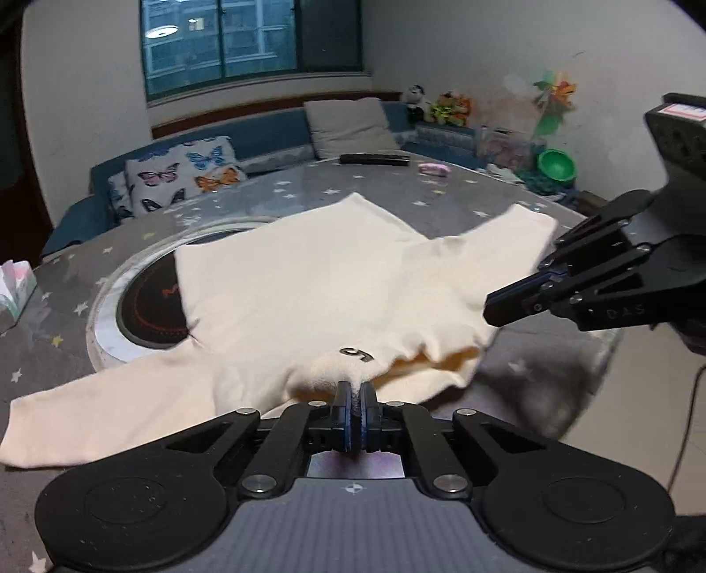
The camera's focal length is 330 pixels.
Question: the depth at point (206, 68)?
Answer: 187.8 cm.

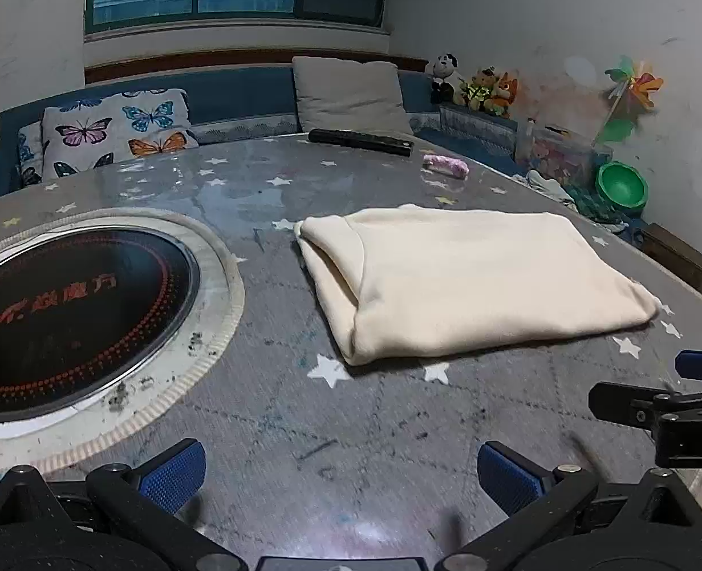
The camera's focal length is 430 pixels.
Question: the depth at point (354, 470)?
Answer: 17.2 cm.

